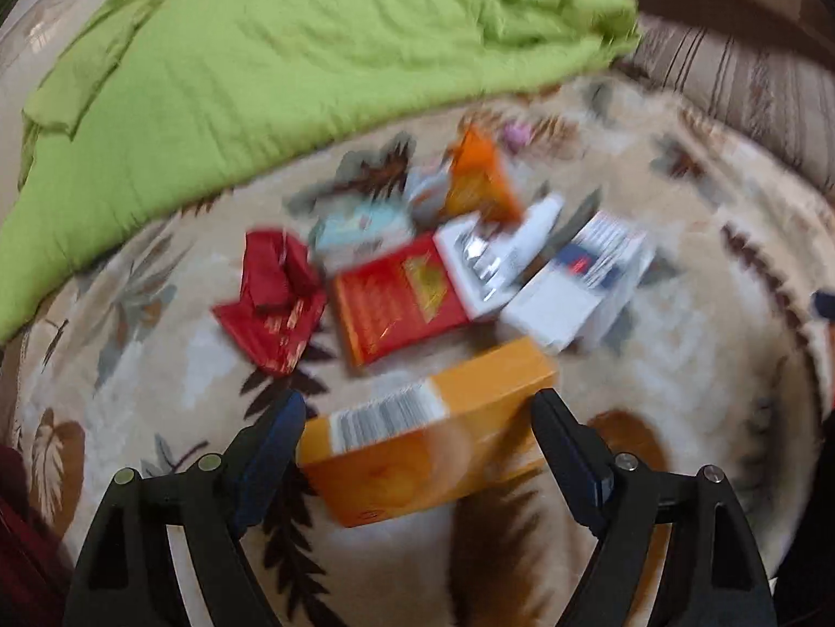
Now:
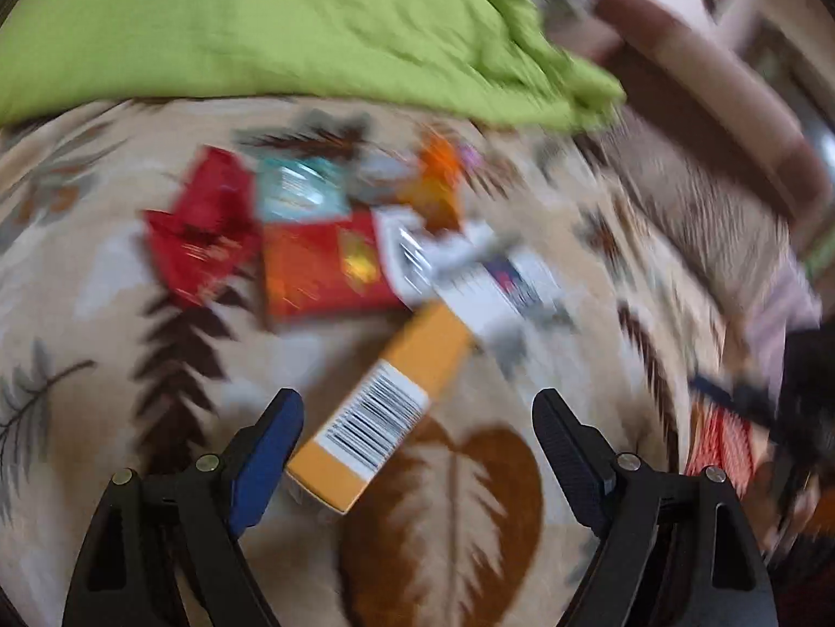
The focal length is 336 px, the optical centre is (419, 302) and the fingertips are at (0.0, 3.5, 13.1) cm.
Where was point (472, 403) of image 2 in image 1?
[583, 395]
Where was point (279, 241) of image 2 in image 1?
[346, 291]
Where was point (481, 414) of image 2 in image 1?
[594, 404]
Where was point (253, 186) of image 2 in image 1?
[313, 246]
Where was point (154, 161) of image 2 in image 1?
[217, 255]
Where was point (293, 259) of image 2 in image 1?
[362, 304]
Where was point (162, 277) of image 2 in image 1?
[247, 355]
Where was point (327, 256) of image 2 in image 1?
[396, 290]
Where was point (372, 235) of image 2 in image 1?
[437, 253]
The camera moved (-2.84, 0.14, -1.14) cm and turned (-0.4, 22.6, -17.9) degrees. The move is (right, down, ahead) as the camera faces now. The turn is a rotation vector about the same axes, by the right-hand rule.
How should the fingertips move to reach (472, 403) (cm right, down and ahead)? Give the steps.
Match in image 1: (583, 395)
Lens distortion: too large to triangulate
Estimated depth ≈ 17.9 cm
Right of the camera ≈ 3.0 cm
Down from the camera ≈ 5.6 cm
Offset = (right, down, depth) - fingertips = (3.0, 5.6, 17.9) - (0.0, 3.5, 13.1) = (3.0, 2.1, 4.8) cm
Between the fingers? no
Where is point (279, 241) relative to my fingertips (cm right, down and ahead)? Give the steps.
Match in image 1: (346, 291)
Lens distortion: too large to triangulate
Estimated depth ≈ 15.9 cm
Right of the camera ≈ -7.2 cm
Down from the camera ≈ -3.1 cm
Offset = (right, down, depth) - fingertips = (-7.2, -3.1, 15.9) - (0.0, 3.5, 13.1) = (-7.2, -6.6, 2.8) cm
Between the fingers? no
